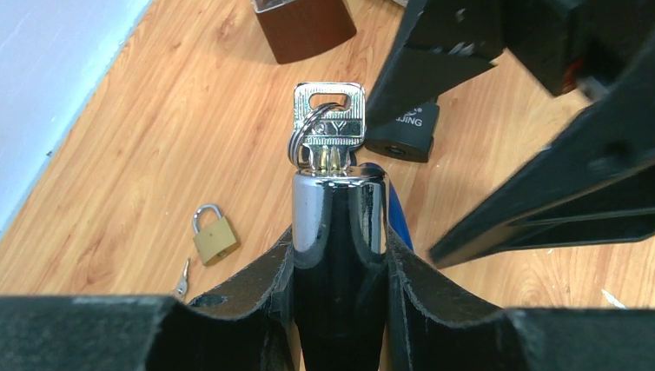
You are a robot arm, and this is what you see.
Estimate depth: the surface at (569, 255). In metres, please. Just the number.
=> 0.26
i need the depth for the surface at (472, 34)
In metres, please. Just the number.
=> 0.16
What's the 3D distance the surface at (416, 132) to the metronome located at (297, 15) (metres)? Just the number.
=> 0.17
I'd like the distance from the camera to the metronome located at (297, 15). In metres, please. Just the number.
=> 0.36
The surface at (416, 132) closer than the surface at (383, 253)? Write 1 for yes and 0 for no.
=> 0
